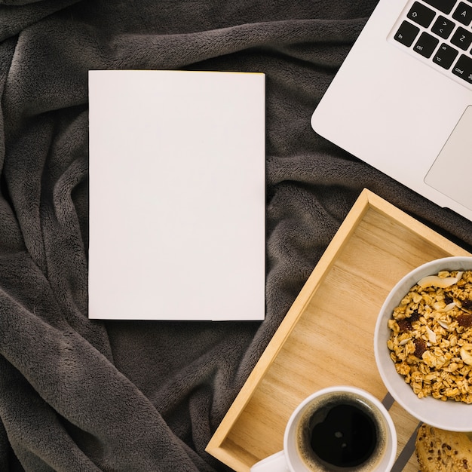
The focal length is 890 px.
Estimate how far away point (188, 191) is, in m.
0.78
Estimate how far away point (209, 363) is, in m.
0.79
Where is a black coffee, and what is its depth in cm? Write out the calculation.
Location: (341, 435)
Edge pixels: (298, 435), (385, 435)
Size in pixels = 385 − 298 = 87 px
Physical size ≈ 6.8 cm
Depth = focal length × physical size / size in pixels = 890 × 6.8 / 87 = 69.6 cm
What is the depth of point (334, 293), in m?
0.76
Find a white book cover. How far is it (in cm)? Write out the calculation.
Location: (177, 194)
Edge pixels: (175, 72), (177, 319)
Size in pixels = √((177 − 175)² + (319 − 72)²) = 247 px
Physical size ≈ 21.5 cm
Depth = focal length × physical size / size in pixels = 890 × 21.5 / 247 = 77.5 cm
